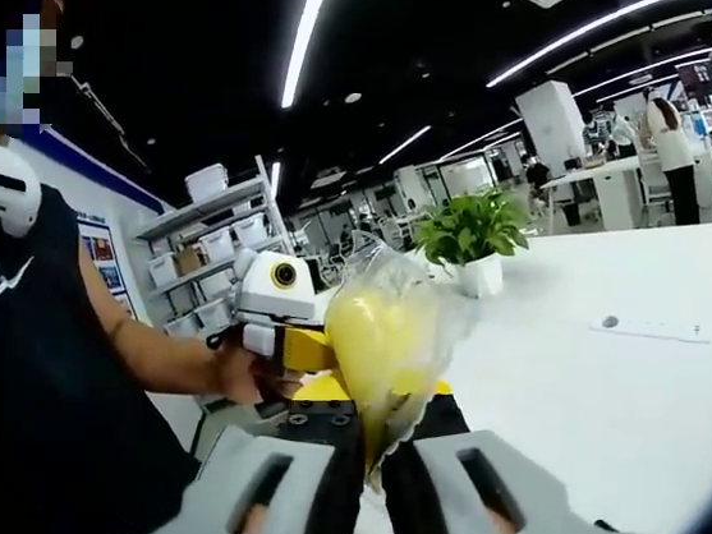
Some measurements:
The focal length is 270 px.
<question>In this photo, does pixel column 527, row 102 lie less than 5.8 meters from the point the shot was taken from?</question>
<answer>yes</answer>
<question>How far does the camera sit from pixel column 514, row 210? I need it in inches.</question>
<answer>26.4</answer>
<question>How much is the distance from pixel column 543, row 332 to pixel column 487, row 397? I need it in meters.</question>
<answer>0.205</answer>
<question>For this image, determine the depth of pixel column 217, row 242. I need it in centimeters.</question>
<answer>210.5</answer>
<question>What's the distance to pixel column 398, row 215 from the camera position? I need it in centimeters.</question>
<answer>541.8</answer>
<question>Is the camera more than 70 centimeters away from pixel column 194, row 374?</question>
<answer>no</answer>
